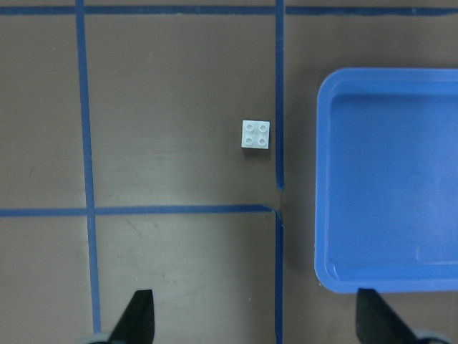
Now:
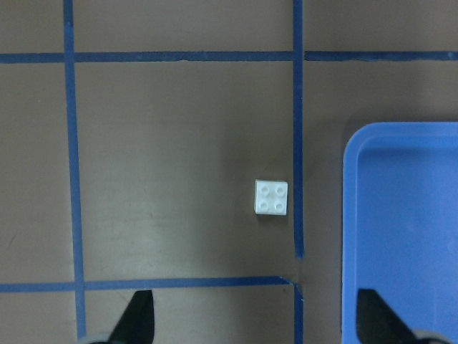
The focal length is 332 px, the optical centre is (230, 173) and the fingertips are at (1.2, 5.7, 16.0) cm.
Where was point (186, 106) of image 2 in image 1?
[182, 55]
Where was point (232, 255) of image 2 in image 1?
[222, 185]
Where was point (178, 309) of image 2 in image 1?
[175, 232]
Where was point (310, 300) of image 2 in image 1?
[288, 226]
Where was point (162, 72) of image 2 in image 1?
[161, 23]
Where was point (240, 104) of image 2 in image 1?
[229, 54]
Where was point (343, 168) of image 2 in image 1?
[317, 109]
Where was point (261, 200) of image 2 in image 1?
[247, 136]
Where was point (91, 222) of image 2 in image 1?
[101, 156]
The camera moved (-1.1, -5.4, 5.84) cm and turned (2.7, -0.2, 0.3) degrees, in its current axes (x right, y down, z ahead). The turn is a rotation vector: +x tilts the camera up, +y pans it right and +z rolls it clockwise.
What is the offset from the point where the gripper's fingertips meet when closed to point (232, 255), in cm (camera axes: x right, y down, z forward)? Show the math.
Match in image 1: (222, 185)
Lens distortion: small
Without the rotation = (222, 185) rotated by (-2.7, 0.2, -0.3) degrees = (223, 201)
Disparity in y = 201 - 255 = -54 px
Pixels from centre = 201 - 173 = 28 px
Depth = (focal length × move down - pixels from centre × move ahead) / disparity = (332 × (-5.4) - 28 × 5.84) / (-54) = (-1792.8 - 163.52) / (-54) = -1956.32 / (-54) = 36.2 cm
Right of the camera = (x - centre x) × depth / focal length = (232 - 230) × 36.2 / 332 = 0.2 cm
Down from the camera = (y - centre y) × depth / focal length = (255 - 173) × 36.2 / 332 = 8.9 cm
From the fingertips = (right, down, depth) - fingertips = (0.2, 8.9, 36.2) - (1.2, 5.7, 16.0) = (-1.0, 3.2, 20.2) cm
Would closing now pinch that exact spot? no
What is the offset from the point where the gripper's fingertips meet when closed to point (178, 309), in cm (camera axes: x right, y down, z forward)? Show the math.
Match in image 1: (175, 232)
Lens distortion: small
Without the rotation = (175, 232) rotated by (-2.7, 0.2, -0.3) degrees = (176, 249)
Disparity in y = 249 - 309 = -60 px
Pixels from centre = 249 - 173 = 76 px
Depth = (focal length × move down - pixels from centre × move ahead) / disparity = (332 × (-5.4) - 76 × 5.84) / (-60) = (-1792.8 - 443.84) / (-60) = -2236.64 / (-60) = 37.3 cm
Right of the camera = (x - centre x) × depth / focal length = (178 - 230) × 37.3 / 332 = -5.8 cm
Down from the camera = (y - centre y) × depth / focal length = (309 - 173) × 37.3 / 332 = 15.3 cm
From the fingertips = (right, down, depth) - fingertips = (-5.8, 15.3, 37.3) - (1.2, 5.7, 16.0) = (-7.0, 9.6, 21.3) cm
Would closing now pinch that exact spot? no
